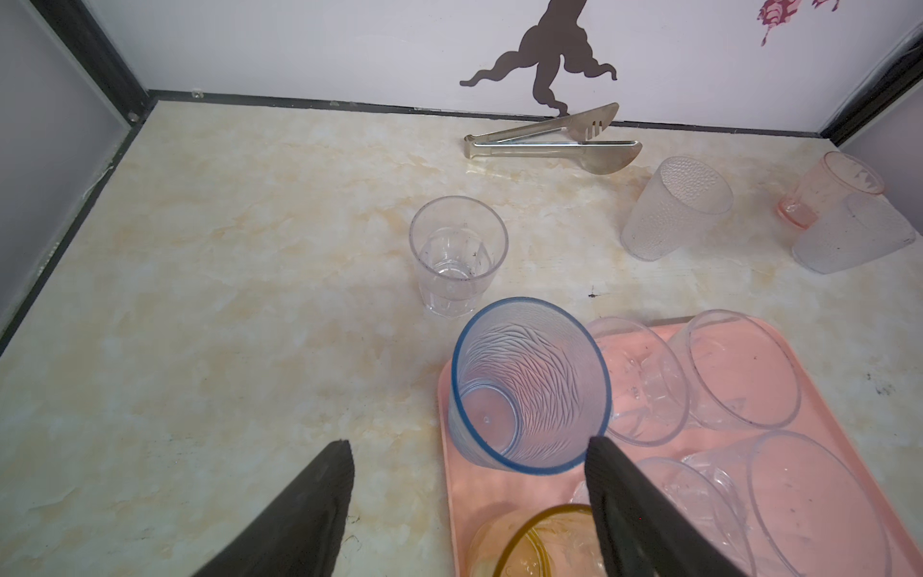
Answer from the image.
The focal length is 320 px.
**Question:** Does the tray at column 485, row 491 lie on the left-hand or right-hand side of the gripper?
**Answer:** right

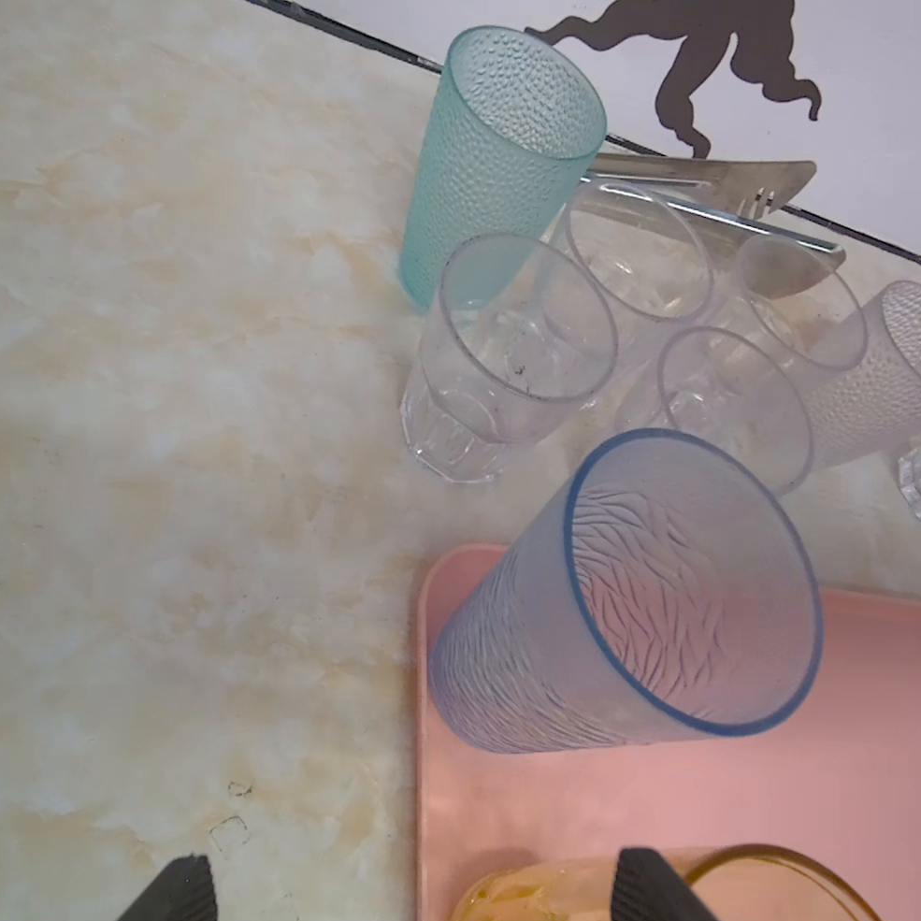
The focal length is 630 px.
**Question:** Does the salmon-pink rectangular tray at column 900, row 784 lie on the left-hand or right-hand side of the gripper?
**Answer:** right

